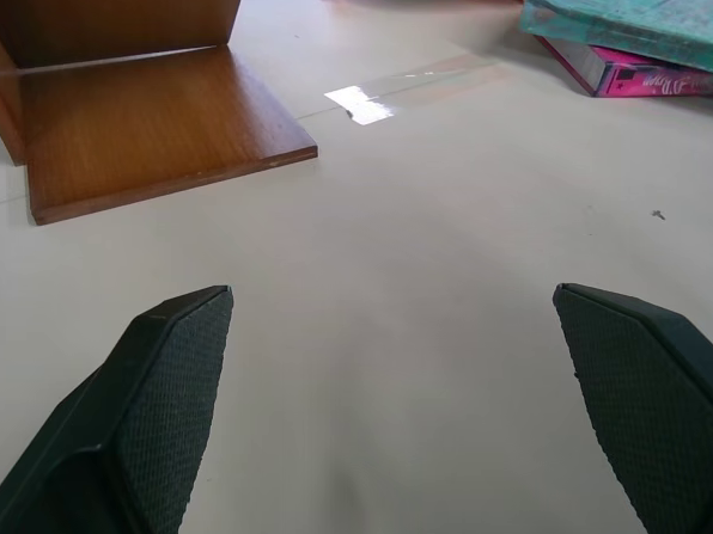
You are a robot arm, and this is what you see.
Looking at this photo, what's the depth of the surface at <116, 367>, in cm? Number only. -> 7
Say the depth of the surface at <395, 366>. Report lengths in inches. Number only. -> 7
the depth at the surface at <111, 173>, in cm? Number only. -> 24
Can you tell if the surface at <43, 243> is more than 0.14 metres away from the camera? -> Yes
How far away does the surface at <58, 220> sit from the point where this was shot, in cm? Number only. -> 22
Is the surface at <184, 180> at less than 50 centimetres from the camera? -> Yes
